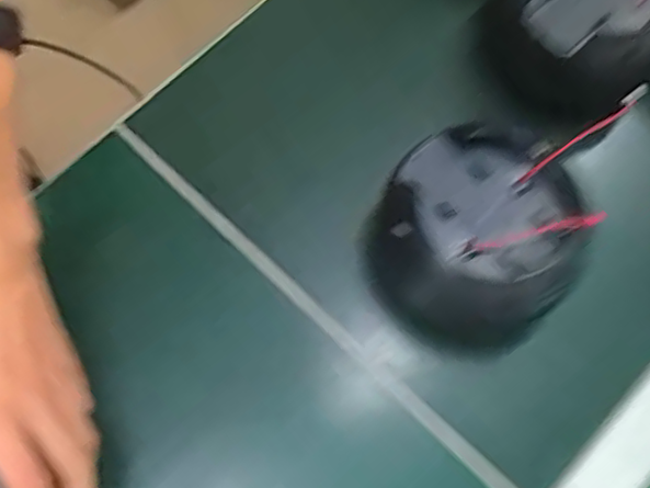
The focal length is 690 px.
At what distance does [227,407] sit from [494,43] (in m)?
0.339

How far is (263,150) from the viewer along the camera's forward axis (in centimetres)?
53.8

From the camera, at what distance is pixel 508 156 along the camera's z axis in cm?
43.1

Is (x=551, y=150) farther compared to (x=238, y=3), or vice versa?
(x=238, y=3)

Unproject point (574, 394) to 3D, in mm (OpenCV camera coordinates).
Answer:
(178, 107, 489)

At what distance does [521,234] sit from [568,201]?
3.4 cm

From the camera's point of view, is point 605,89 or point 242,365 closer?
point 605,89

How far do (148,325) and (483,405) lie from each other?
10.49 inches

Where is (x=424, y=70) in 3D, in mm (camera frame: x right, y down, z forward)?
(77, -133, 536)

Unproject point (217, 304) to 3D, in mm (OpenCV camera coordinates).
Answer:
(-82, 46, 532)

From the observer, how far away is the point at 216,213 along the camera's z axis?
0.496m

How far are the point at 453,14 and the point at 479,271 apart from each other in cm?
22.4

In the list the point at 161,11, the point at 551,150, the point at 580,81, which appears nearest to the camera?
the point at 551,150

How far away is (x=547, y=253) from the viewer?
41.1 cm

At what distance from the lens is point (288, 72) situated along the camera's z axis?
57.4 centimetres

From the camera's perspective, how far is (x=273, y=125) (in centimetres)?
55.3

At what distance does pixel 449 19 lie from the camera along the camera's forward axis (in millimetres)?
537

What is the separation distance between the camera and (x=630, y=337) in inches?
18.95

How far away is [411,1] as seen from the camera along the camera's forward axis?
1.831 ft

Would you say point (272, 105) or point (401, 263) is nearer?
point (401, 263)

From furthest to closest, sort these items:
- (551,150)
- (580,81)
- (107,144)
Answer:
(107,144) > (580,81) > (551,150)

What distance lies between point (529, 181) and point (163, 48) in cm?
119.7

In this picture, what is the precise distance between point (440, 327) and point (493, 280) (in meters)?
0.057
